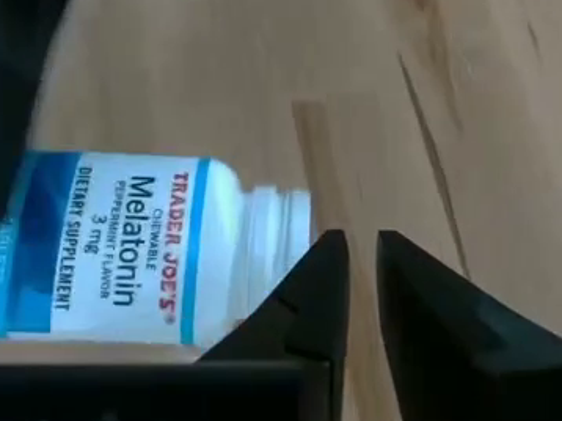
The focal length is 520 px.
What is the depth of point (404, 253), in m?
0.093
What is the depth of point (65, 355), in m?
0.153
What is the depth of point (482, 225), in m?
0.175
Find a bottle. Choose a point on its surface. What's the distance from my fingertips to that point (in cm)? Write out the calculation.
Where the fingertips would meet: at (372, 262), depth ~ 10.9 cm
Bottle: at (115, 248), depth ~ 12.6 cm
Ahead = object depth - fingertip depth = 12.6 - 10.9 = 1.7 cm
Right of the fingertips ~ -6.1 cm
Down from the fingertips ~ 0.0 cm
Straight-line distance = sqrt(ahead**2 + right**2 + down**2) = sqrt(1.7**2 + (-6.1)**2 + 0.0**2) = 6.3 cm
